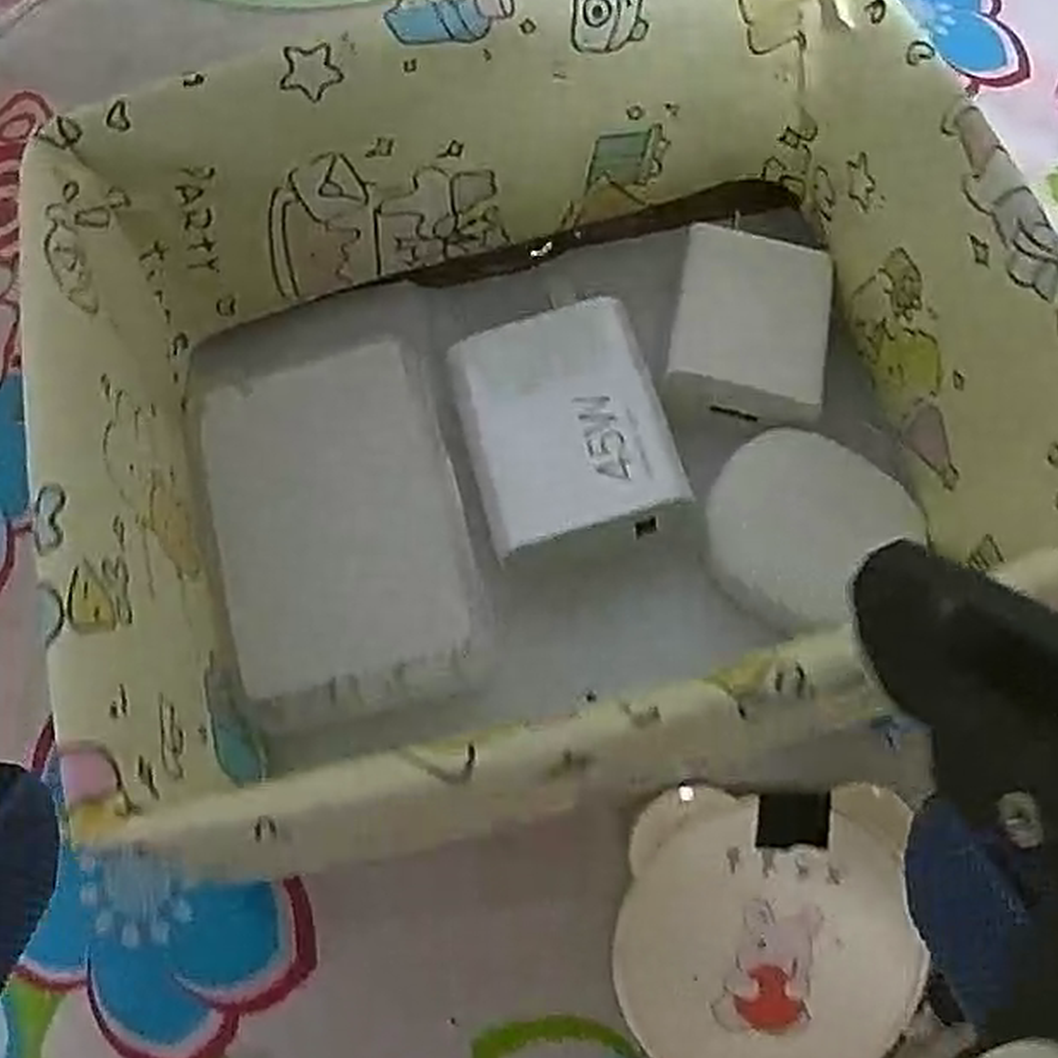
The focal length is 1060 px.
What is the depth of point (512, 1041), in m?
0.22
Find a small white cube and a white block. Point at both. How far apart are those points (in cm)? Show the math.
Small white cube: pixel (754, 304), depth ≈ 25.1 cm
White block: pixel (553, 397), depth ≈ 24.2 cm
Difference in the image plane ≈ 5.6 cm
Depth difference = 25.1 - 24.2 = 0.9 cm
Total distance = √(difference in the image plane² + depth difference²) = √(5.6² + 0.9²) = 5.7 cm
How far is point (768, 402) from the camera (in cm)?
24.5
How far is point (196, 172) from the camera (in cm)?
22.2
